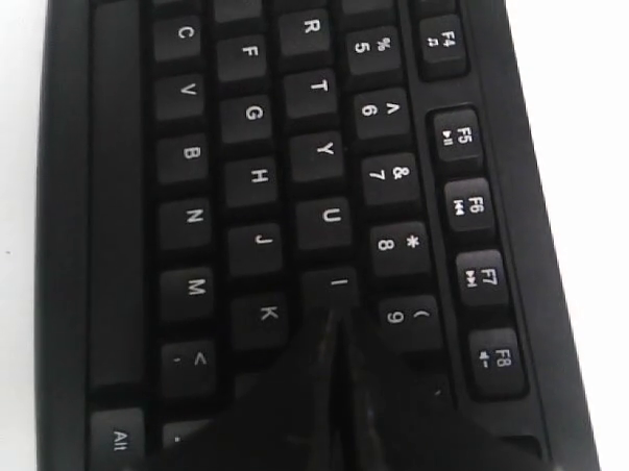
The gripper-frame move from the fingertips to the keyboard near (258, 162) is 22 mm to the left, 41 mm up and 39 mm forward.
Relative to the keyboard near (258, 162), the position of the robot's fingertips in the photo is lower.
